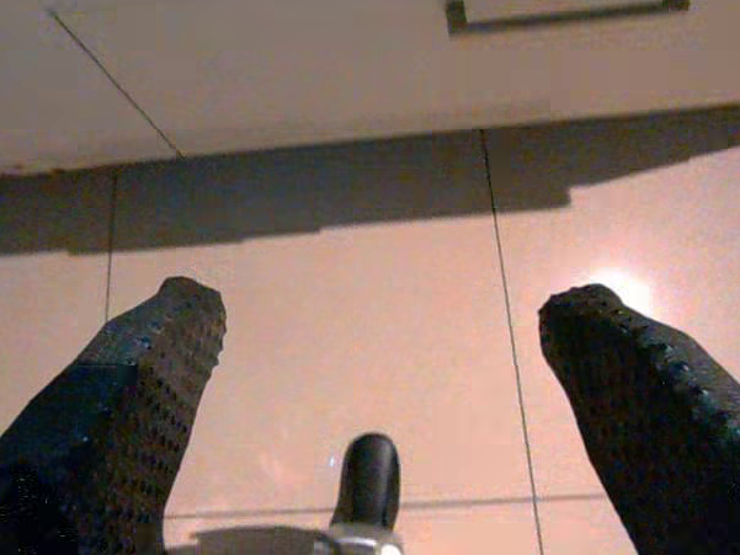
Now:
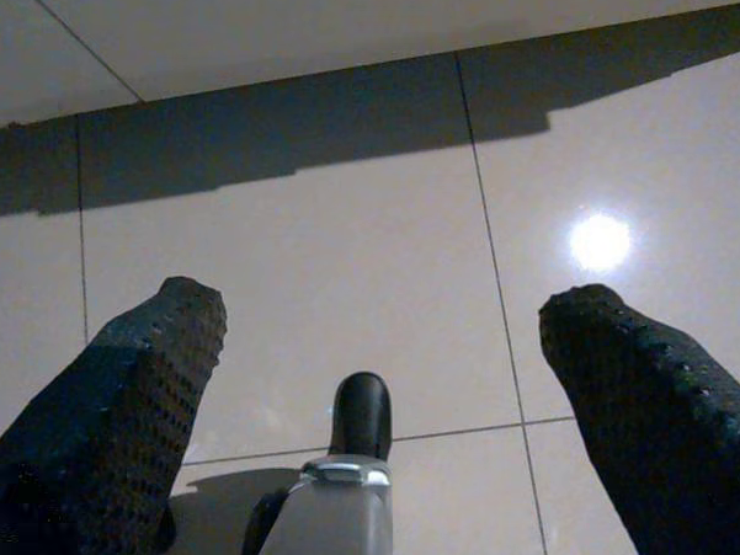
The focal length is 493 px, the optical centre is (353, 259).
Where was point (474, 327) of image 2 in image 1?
[488, 396]
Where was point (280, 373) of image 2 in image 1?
[291, 428]
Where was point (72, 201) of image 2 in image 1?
[102, 244]
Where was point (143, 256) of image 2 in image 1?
hidden
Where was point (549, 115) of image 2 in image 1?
[570, 191]
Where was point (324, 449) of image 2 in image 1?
[330, 511]
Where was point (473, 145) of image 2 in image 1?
[494, 216]
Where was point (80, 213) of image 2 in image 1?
[109, 256]
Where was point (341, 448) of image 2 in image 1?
[349, 513]
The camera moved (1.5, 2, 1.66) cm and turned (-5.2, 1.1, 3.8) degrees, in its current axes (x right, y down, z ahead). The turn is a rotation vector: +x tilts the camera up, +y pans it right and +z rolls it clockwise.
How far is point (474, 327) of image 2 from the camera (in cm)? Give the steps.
In image 1: (488, 396)
Lens distortion: small
Corrected for the turn = (488, 396) rotated by (5.2, -1.1, -3.8) degrees = (482, 340)
Disparity in y = 340 - 327 = 13 px
Pixels from centre = 340 - 259 = 81 px
Depth = (focal length * move down - pixels from centre * move ahead) / disparity = (493 * 2 - 81 * 1.66) / 13 = (986 - 134.46) / 13 = 851.54 / 13 = 65.5 cm
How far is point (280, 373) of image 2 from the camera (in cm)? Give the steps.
In image 1: (291, 428)
Lens distortion: small
Corrected for the turn = (291, 428) rotated by (5.2, -1.1, -3.8) degrees = (293, 384)
Disparity in x = 293 - 280 = 13 px
Pixels from centre = 293 - 353 = -60 px
Depth = (focal length * move right - pixels from centre * move ahead) / disparity = (493 * 1.5 - (-60) * 1.66) / 13 = (739.5 - (-99.6)) / 13 = 839.1 / 13 = 64.5 cm
